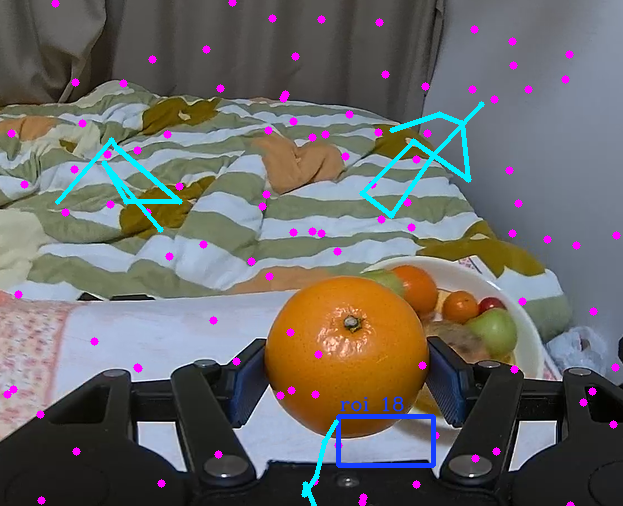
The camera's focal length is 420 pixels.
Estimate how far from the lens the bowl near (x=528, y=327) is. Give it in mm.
372

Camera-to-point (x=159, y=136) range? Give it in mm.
1001

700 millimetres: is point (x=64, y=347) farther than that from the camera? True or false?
false

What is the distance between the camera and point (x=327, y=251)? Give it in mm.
729

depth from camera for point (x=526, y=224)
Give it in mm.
948

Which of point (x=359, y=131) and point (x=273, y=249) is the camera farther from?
point (x=359, y=131)

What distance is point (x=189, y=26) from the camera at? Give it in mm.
1182

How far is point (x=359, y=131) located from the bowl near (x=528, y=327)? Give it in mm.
855

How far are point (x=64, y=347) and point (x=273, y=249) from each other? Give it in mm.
466

